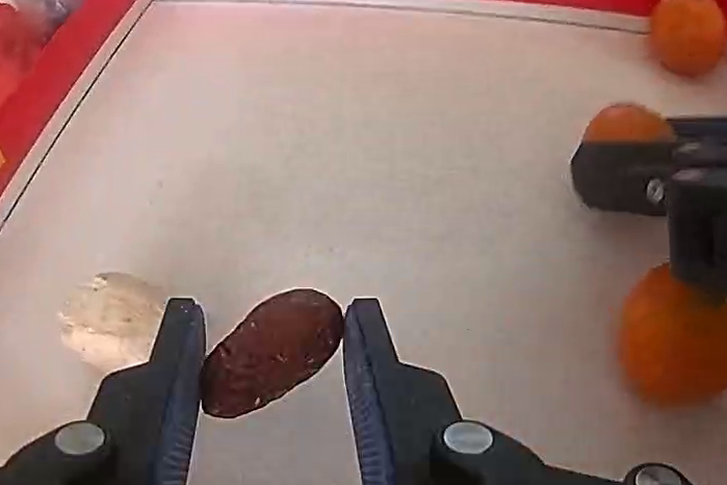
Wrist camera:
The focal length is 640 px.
**Question:** Estimate the width of the dark fruit at <288, 336>: is it below 0.04 metres?
[1] Yes
[2] No
**Answer:** 1

**Question:** Direction in the image for moving the dark fruit at <288, 336> to the red-rimmed tray at <248, 120>? Pick up or down.
[1] up
[2] down
**Answer:** 1

**Question:** What is the depth of the red-rimmed tray at <248, 120> relative to the dark fruit at <288, 336>, as seen from the camera: closer or farther?
[1] closer
[2] farther
**Answer:** 2

**Question:** If we moved the red-rimmed tray at <248, 120> instead of the camera, which way sideways would it need to go to be horizontally centred in the photo?
[1] right
[2] left
**Answer:** 1

